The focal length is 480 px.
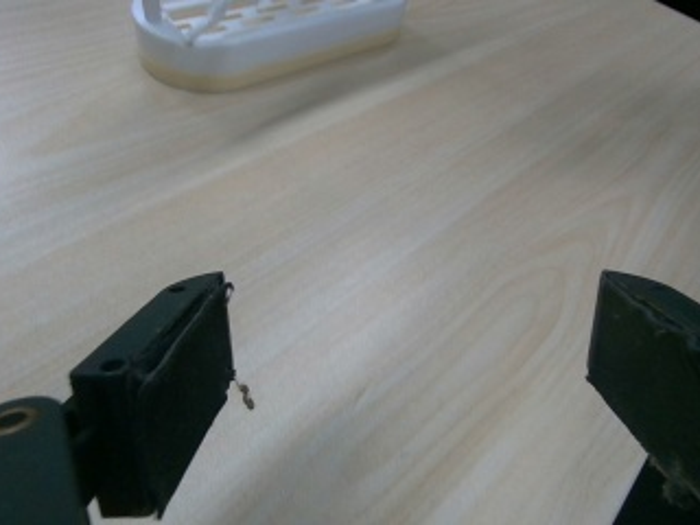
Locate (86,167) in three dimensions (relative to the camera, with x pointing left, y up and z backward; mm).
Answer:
(105, 38, -195)

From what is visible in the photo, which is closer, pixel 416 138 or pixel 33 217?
pixel 33 217

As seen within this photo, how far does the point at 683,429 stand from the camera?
2.63 inches

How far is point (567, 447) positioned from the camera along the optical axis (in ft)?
0.489

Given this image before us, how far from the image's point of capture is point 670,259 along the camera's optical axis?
8.46 inches

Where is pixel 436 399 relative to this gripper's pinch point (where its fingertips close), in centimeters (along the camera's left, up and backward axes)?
(-1.3, -3.7, -4.1)

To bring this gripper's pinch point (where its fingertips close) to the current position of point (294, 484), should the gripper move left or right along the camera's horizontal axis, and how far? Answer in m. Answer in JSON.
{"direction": "left", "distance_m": 0.031}

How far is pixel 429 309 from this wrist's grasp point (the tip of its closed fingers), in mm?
65

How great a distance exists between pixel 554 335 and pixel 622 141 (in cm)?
16.2

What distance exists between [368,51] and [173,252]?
0.185 meters

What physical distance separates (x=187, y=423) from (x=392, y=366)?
92mm

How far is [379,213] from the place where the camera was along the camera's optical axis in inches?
7.98

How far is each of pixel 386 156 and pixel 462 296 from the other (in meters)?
0.083

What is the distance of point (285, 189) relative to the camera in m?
0.204

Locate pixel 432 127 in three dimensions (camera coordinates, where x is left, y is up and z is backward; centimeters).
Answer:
(-4.4, 7.1, -24.9)

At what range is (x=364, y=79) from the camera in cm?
26.9

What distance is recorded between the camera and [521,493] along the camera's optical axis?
138 millimetres

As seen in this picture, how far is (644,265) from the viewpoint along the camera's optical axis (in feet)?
0.686

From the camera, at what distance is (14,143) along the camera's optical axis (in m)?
0.198

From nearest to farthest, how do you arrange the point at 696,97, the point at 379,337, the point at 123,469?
the point at 123,469 < the point at 379,337 < the point at 696,97

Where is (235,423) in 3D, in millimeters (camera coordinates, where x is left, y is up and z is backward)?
(33, -47, -140)

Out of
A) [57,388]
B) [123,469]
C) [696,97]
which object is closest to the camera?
[123,469]

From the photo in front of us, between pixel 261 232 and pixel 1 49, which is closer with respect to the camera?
pixel 261 232

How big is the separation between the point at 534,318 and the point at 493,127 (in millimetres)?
124

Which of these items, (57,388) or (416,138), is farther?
(416,138)

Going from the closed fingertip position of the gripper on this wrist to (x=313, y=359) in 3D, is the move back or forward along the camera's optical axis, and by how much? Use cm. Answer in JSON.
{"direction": "forward", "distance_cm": 4.3}

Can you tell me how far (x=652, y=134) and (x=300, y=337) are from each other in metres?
0.260
